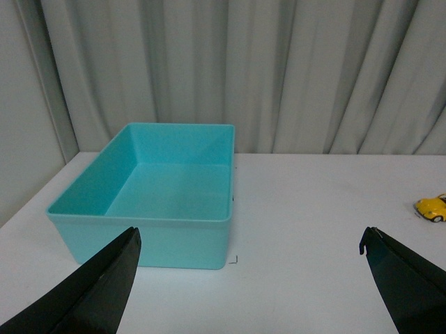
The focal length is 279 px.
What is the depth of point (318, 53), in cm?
55.5
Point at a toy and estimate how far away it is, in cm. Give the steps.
Position in the image: (432, 207)
Endpoints: (429, 197), (429, 220)
Apparent span = 220 - 197 = 23 px
True span ≈ 4.2 cm
Depth = focal length × true span / apparent span = 279 × 4.2 / 23 = 50.9 cm
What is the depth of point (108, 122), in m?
0.64
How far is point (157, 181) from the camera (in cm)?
58.6
